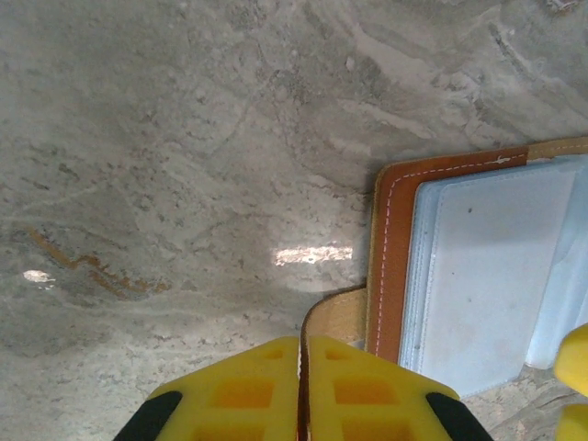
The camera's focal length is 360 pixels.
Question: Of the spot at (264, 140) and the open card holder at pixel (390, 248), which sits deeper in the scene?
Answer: open card holder at pixel (390, 248)

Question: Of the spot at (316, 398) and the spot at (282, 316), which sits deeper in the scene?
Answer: spot at (282, 316)

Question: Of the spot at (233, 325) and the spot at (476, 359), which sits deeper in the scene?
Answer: spot at (476, 359)

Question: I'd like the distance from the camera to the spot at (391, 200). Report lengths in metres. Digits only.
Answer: 0.103

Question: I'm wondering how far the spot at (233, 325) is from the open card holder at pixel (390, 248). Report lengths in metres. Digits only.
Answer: 0.052

